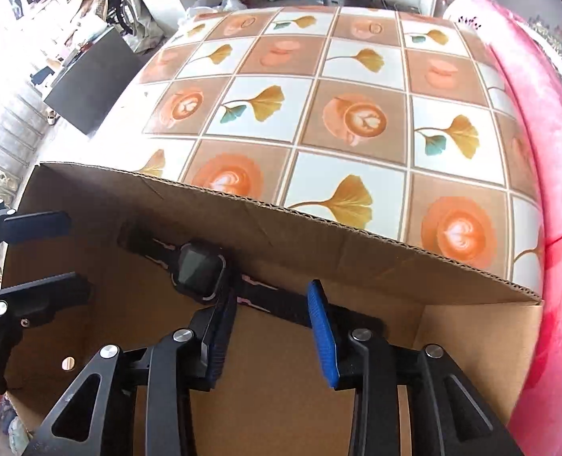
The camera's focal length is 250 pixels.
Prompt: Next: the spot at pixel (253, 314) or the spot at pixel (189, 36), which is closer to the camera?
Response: spot at pixel (253, 314)

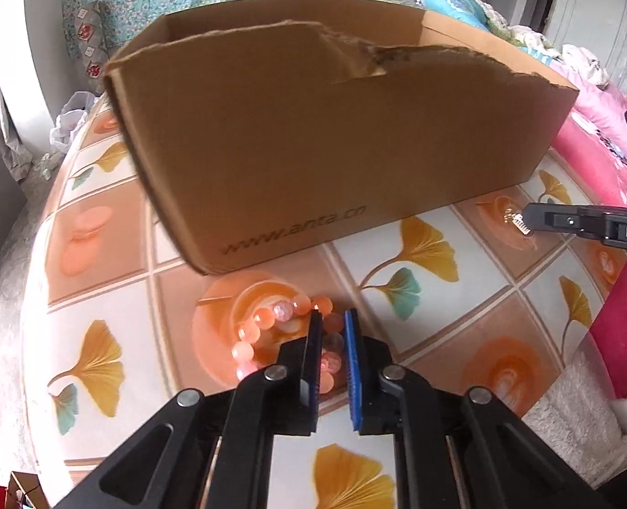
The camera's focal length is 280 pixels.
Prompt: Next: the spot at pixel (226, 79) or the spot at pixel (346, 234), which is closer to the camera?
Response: spot at pixel (226, 79)

